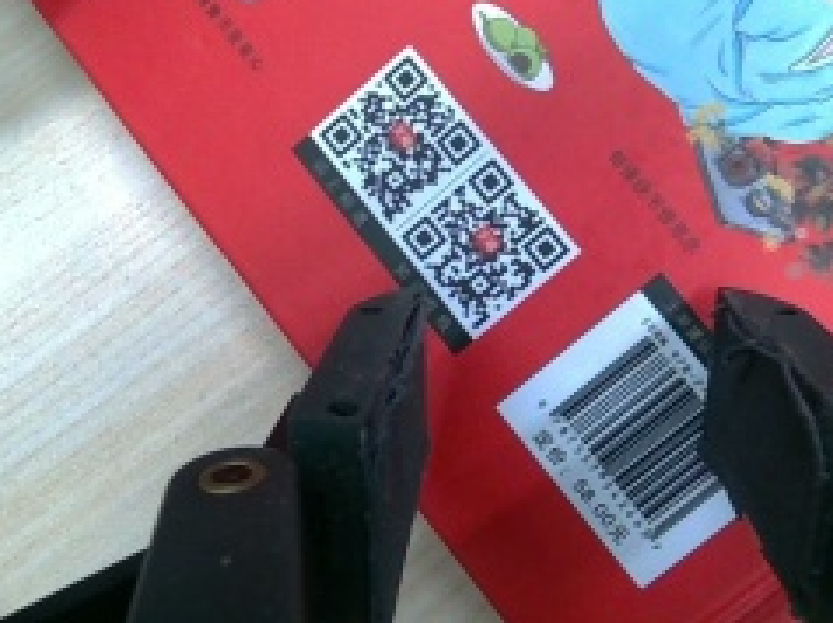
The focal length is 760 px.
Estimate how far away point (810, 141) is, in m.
0.096
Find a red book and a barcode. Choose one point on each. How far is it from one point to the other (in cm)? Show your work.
Red book: pixel (561, 110), depth: about 9.8 cm
Barcode: pixel (635, 414), depth: about 9.6 cm
Difference across the image: about 4.0 cm
Depth difference = 9.8 - 9.6 = 0.2 cm
Total distance = sqrt(difference across the image^2 + depth difference^2) = sqrt(4.0^2 + 0.2^2) = 4.0 cm
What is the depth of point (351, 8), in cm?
10.2
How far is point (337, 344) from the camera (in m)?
0.083
